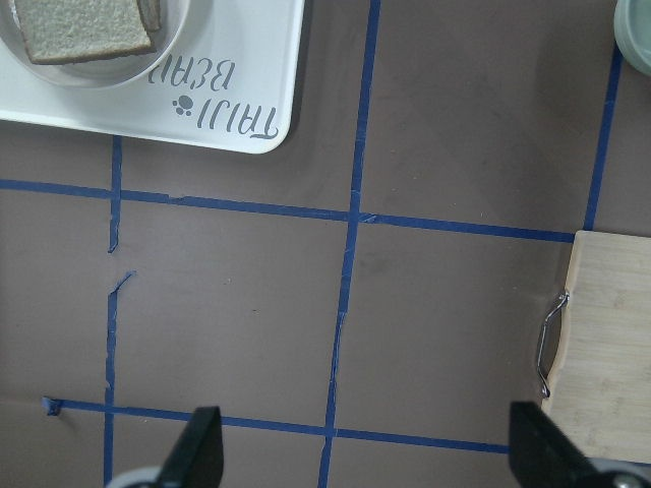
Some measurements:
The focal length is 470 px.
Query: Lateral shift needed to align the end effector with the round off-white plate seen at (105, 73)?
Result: Left 23.3 cm
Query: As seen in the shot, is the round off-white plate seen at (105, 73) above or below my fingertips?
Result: Above
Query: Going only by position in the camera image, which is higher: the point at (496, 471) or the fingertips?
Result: The fingertips
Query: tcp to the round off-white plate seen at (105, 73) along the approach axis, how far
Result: 32.9 cm
